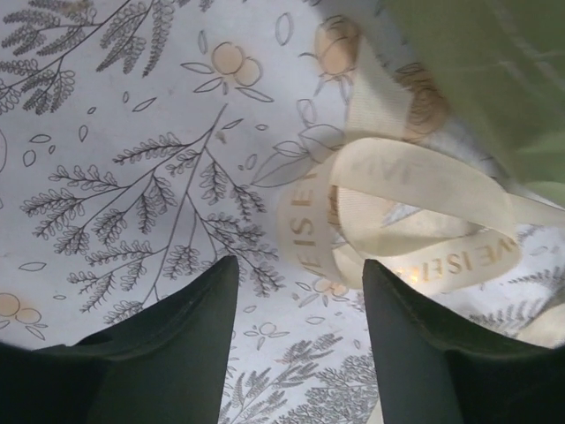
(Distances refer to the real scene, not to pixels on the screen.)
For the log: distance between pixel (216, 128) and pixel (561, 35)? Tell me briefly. Pixel (216, 128) and pixel (561, 35) sit about 4.3 inches from each other.
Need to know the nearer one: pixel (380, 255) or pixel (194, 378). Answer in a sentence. Between pixel (380, 255) and pixel (194, 378), the one that comes first in depth is pixel (194, 378).
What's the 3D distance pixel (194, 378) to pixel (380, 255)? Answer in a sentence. A straight line from pixel (194, 378) to pixel (380, 255) would be 4.1 inches long.
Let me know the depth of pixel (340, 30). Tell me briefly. The depth of pixel (340, 30) is 5.1 inches.
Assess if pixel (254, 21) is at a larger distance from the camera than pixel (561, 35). yes
